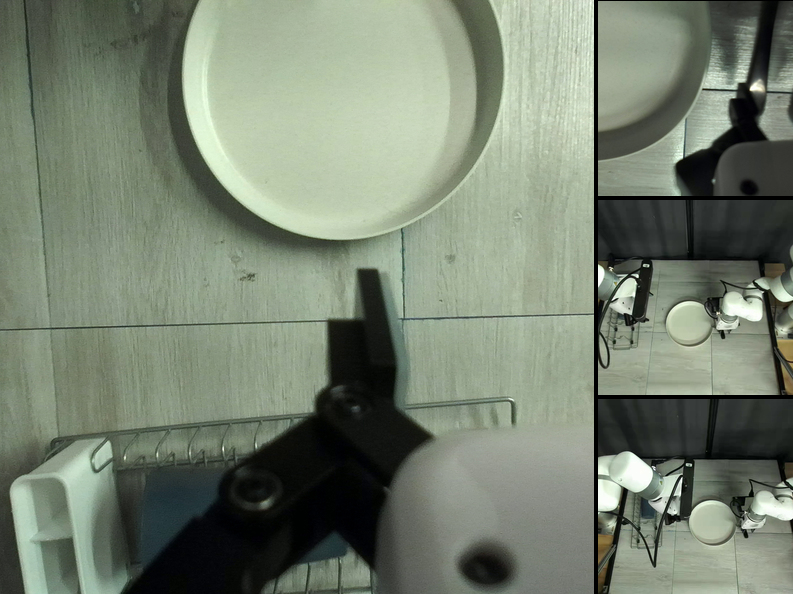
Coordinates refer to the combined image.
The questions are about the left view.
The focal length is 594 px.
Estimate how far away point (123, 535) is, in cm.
51.7
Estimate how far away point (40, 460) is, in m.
0.528
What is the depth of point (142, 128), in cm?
49.3
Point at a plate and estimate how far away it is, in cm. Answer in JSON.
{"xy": [347, 111], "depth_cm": 48.0}
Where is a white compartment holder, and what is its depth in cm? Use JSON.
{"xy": [94, 524], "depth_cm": 46.8}
